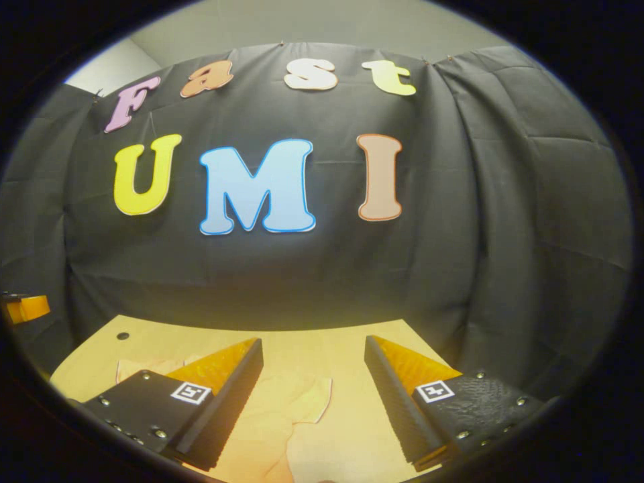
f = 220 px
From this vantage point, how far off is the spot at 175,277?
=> Looks like 58.0 cm.
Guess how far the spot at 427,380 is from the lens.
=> 7.4 cm.
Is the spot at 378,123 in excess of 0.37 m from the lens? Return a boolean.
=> True
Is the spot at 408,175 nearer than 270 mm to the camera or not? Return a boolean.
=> False
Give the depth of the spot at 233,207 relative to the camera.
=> It's roughly 60.5 cm from the lens.
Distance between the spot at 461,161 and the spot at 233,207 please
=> Looks like 82.4 cm.
